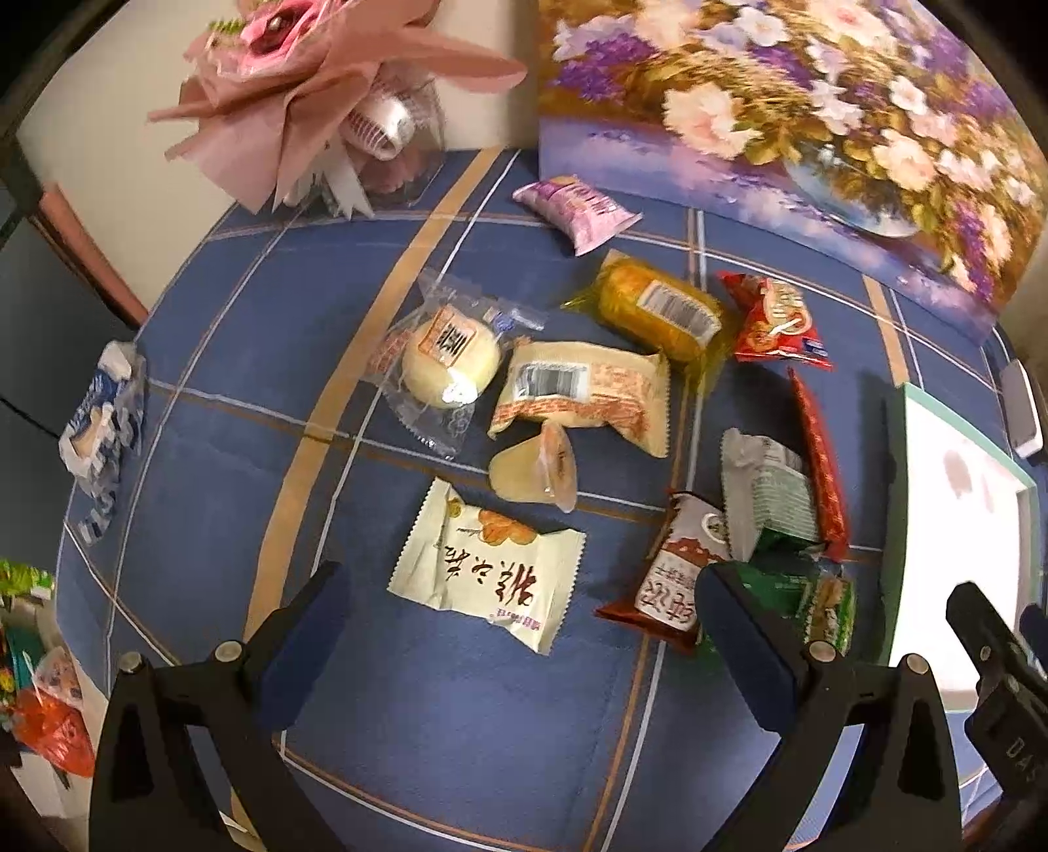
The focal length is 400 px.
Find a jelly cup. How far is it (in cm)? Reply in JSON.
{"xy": [538, 469], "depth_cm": 17.9}
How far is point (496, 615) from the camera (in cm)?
18.1
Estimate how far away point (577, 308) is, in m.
0.263
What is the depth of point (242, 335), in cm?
28.8
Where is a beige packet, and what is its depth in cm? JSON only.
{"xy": [583, 394], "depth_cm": 19.2}
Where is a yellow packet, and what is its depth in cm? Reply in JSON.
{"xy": [655, 309], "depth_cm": 21.5}
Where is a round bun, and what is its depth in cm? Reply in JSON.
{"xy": [449, 358], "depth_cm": 20.7}
